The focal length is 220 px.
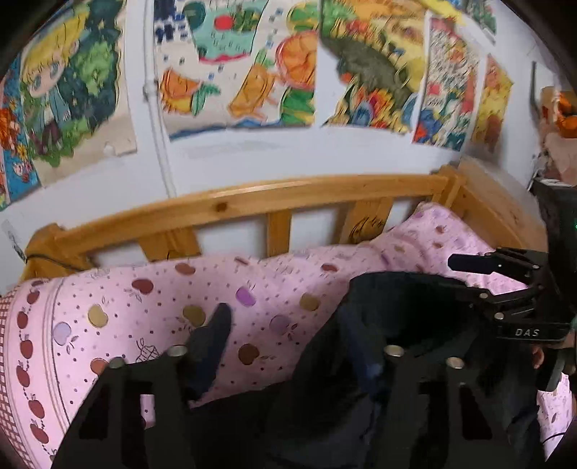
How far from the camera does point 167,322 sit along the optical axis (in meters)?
0.153

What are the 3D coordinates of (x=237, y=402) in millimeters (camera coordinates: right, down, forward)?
(-35, 114, 138)

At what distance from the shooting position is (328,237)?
581 millimetres

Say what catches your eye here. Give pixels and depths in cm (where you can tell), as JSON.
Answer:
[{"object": "wooden headboard", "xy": [252, 201], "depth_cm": 37.2}, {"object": "black jacket", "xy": [396, 324]}]

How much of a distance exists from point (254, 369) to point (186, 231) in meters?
0.297

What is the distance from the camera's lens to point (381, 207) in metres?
0.470

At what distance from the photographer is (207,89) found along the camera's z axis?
0.263 metres

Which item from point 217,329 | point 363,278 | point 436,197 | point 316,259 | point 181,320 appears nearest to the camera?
point 217,329

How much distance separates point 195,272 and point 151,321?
0.063m

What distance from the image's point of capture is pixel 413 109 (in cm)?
36.5

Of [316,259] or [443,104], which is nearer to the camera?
[316,259]

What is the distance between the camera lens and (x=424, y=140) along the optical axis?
43.5 cm

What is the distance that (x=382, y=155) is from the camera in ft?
1.453

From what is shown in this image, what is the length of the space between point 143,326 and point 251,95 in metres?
0.348

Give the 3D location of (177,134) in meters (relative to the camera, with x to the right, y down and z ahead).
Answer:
(-0.175, -0.192, 0.300)

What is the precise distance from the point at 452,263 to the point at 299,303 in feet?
0.556

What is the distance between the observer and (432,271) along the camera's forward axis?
26.3 cm

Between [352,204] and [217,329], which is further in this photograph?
[352,204]
